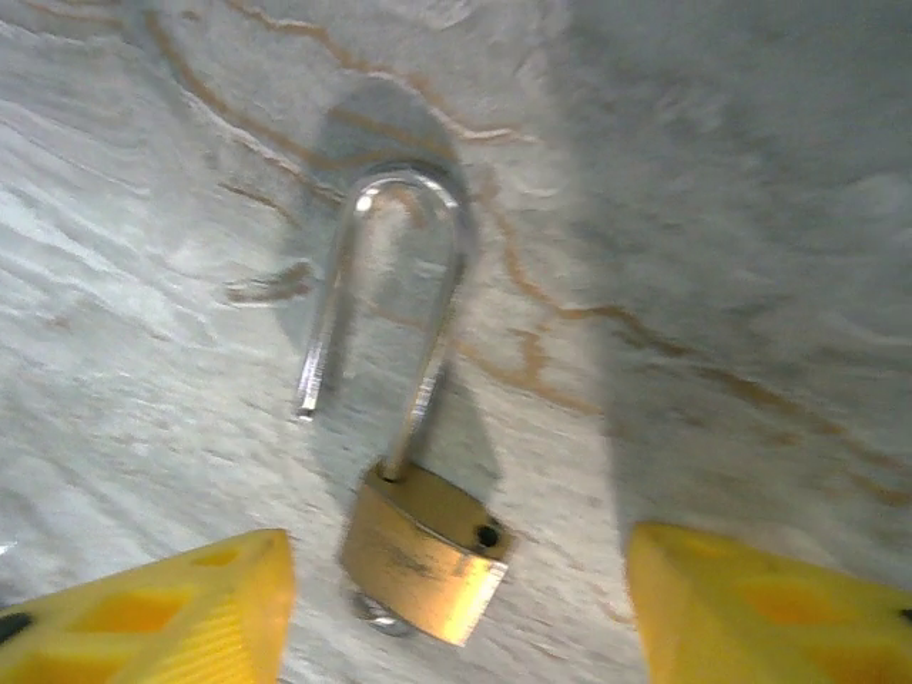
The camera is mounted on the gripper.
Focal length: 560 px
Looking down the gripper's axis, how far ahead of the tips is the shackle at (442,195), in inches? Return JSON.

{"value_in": 0.6}

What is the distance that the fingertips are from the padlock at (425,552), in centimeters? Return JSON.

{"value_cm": 0.8}

